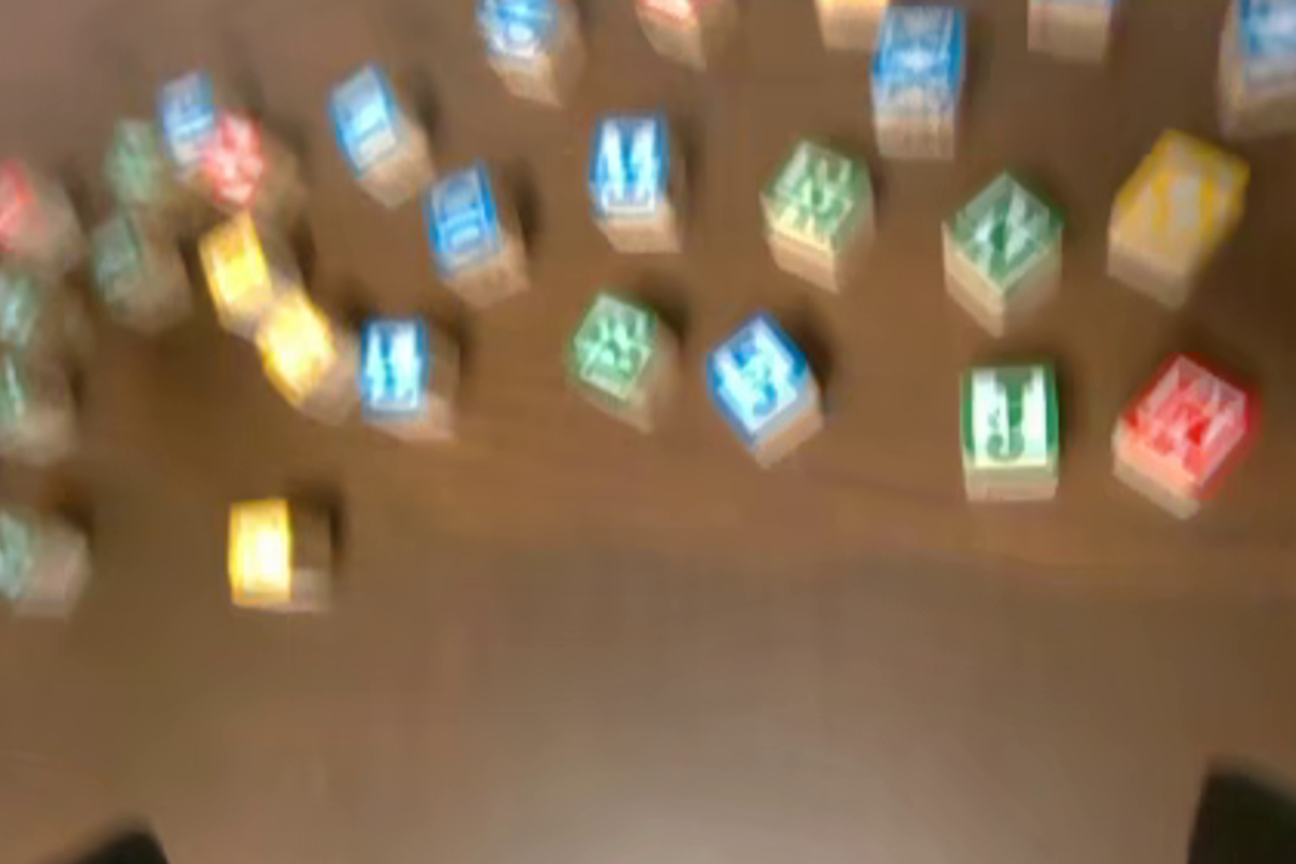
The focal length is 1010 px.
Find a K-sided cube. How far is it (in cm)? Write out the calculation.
Pixel: (1174, 217)
Edge pixels: (1124, 191), (1220, 240)
Apparent size = √((1220 - 1124)² + (240 - 191)²) = 108 px
Actual size ≈ 3.4 cm
Depth = focal length × actual size / apparent size = 1010 × 3.4 / 108 = 31.8 cm
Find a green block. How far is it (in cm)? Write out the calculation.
Pixel: (819, 192)
Edge pixels: (776, 179), (865, 215)
Apparent size = √((865 - 776)² + (215 - 179)²) = 96 px
Actual size ≈ 3.5 cm
Depth = focal length × actual size / apparent size = 1010 × 3.5 / 96 = 36.8 cm
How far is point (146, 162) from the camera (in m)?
0.476
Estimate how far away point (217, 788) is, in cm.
43.7
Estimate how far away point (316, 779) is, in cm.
42.2
